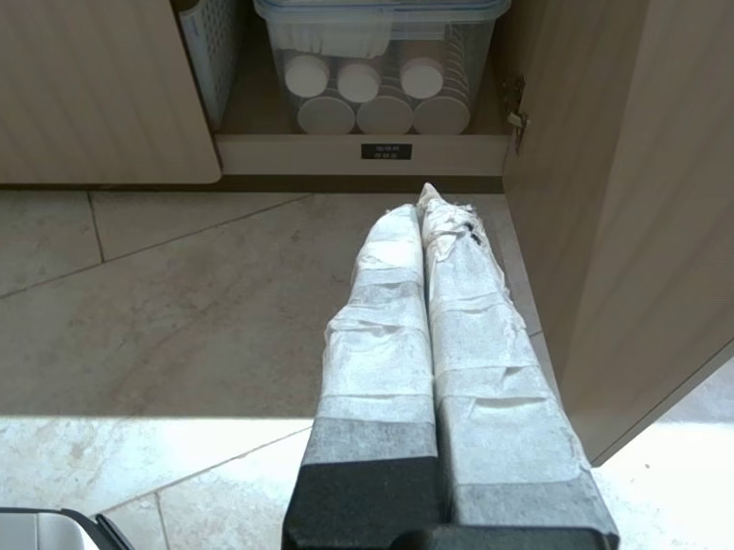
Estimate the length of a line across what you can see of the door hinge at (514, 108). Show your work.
Actual size ≈ 9.6 cm
Endpoints: (511, 77), (519, 147)
Size in pixels = sqrt((519 - 511)^2 + (147 - 77)^2) = 70 px
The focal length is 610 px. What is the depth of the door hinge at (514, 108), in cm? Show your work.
Depth = focal length * actual size / size in pixels = 610 * 9.6 / 70 = 83.7 cm
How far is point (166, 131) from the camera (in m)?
0.803
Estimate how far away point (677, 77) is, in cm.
42.2
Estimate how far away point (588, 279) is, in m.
0.605
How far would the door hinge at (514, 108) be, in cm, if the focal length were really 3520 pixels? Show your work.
Depth = focal length * actual size / size in pixels = 3520 * 9.6 / 70 = 482.7 cm
